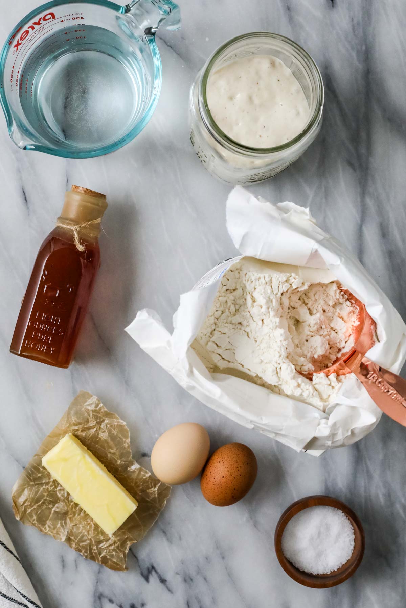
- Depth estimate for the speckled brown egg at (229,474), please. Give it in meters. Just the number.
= 0.549
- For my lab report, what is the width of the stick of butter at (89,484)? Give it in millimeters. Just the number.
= 37
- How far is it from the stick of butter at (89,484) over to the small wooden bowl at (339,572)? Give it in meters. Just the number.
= 0.220
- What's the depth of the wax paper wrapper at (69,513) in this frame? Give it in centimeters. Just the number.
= 58.6
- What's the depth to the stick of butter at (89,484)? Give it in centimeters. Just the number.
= 56.8
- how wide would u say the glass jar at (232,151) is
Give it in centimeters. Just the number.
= 9.9
